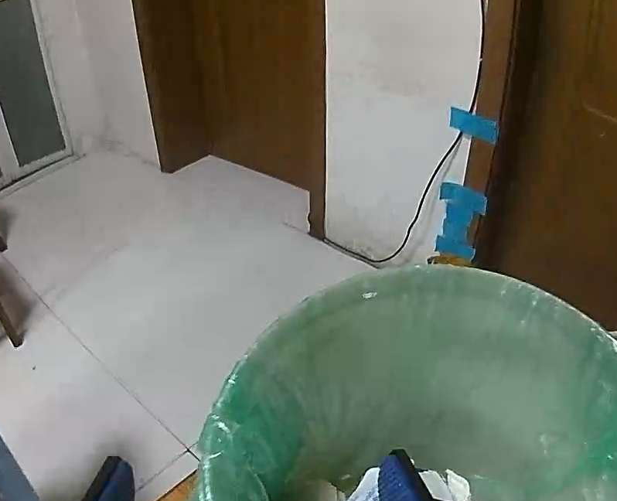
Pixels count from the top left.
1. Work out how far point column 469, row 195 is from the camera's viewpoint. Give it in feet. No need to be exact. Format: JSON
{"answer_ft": 4}
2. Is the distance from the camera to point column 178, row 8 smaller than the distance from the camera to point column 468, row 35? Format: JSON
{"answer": false}
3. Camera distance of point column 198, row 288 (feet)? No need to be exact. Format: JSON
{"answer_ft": 4}
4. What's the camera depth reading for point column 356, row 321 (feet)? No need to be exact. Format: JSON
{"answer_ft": 1}
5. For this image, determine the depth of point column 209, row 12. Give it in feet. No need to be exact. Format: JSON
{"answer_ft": 5}
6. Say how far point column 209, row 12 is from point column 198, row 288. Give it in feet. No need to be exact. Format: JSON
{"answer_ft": 4}
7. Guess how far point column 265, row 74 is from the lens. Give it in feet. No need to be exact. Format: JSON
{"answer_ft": 5}
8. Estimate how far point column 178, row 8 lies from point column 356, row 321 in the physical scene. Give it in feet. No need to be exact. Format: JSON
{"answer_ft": 6}
